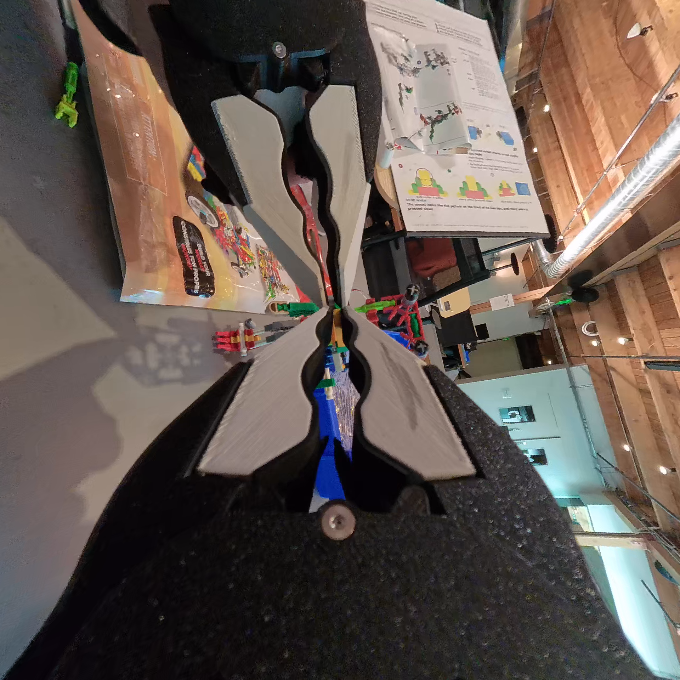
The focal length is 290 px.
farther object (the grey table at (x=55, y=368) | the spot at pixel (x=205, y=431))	the grey table at (x=55, y=368)
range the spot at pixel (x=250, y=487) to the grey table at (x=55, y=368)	181 mm
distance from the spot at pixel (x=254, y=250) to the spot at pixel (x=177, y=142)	120 mm
